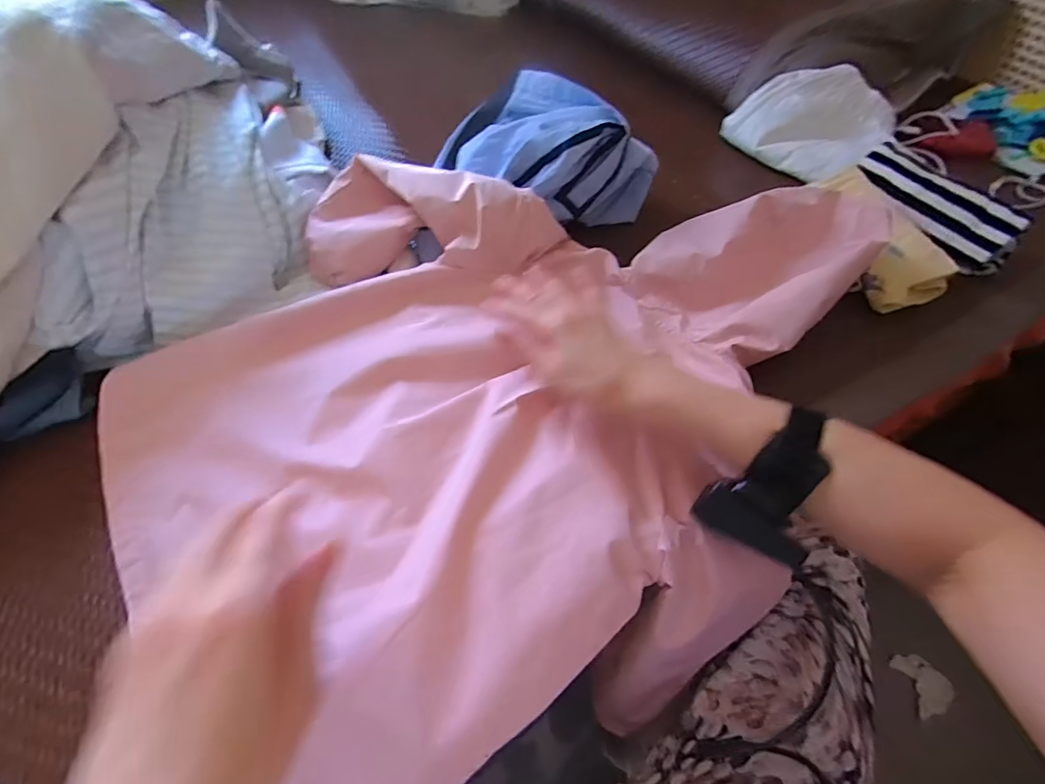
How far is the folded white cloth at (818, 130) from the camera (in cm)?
66.8
